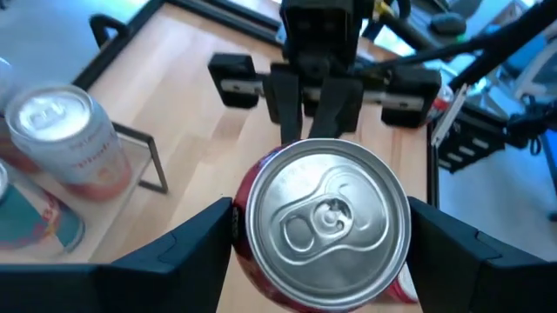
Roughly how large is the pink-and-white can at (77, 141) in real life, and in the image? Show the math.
Physical size: about 12.5 cm
Edge pixels: (23, 95), (127, 184)
Apparent size = sqrt((127 - 23)^2 + (184 - 95)^2) = 137 px
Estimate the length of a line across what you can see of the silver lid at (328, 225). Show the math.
Physical size: about 5.0 cm
Edge pixels: (246, 225), (410, 225)
Apparent size = 410 - 246 = 164 px
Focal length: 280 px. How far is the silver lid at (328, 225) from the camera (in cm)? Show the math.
Depth = focal length * physical size / apparent size = 280 * 5.0 / 164 = 8.5 cm
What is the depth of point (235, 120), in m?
0.57
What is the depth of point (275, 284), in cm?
8.0
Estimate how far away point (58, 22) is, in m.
1.55
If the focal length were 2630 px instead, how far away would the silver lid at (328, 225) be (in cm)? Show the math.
Depth = focal length * physical size / apparent size = 2630 * 5.0 / 164 = 80.2 cm
